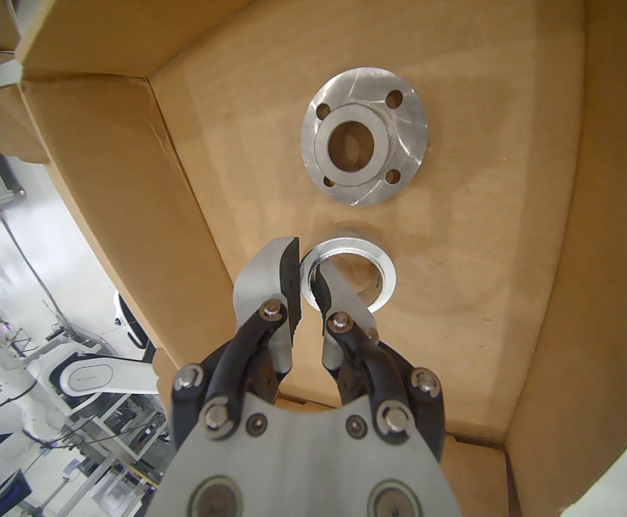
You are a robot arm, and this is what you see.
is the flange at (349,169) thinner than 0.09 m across Yes.
